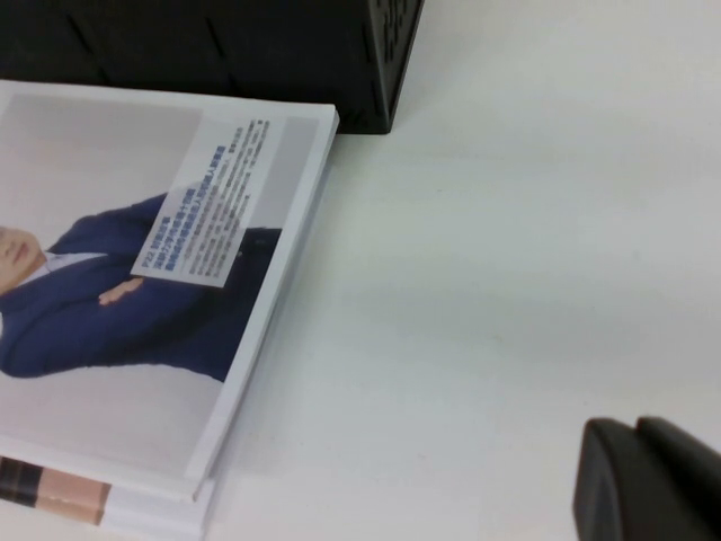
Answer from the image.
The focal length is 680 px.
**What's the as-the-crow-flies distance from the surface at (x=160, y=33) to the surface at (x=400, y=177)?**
~15.0 centimeters.

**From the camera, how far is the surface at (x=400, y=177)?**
~38.0 centimeters.

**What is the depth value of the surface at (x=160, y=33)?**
~36.9 centimeters.

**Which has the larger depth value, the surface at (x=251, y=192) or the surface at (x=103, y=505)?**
The surface at (x=251, y=192).

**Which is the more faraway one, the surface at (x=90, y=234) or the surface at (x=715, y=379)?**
The surface at (x=90, y=234).

